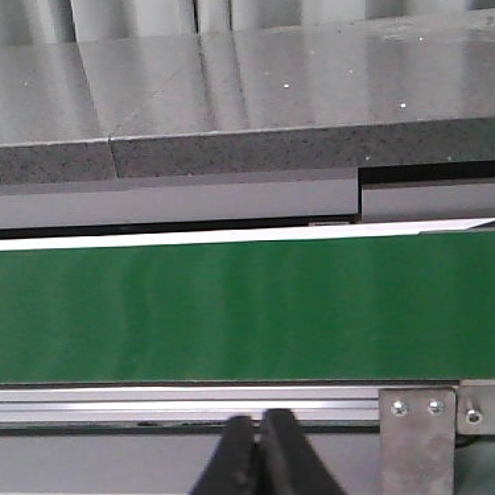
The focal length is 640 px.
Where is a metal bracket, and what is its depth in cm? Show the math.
Pixel: (415, 415)
Endpoints: (380, 444), (454, 444)
Apparent span = 454 - 380 = 74 px
Real span ≈ 3.3 cm
Depth = focal length · real span / apparent span = 640 · 3.3 / 74 = 28.5 cm
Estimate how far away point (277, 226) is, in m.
0.61
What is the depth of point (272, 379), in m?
0.30
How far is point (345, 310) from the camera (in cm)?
34.1
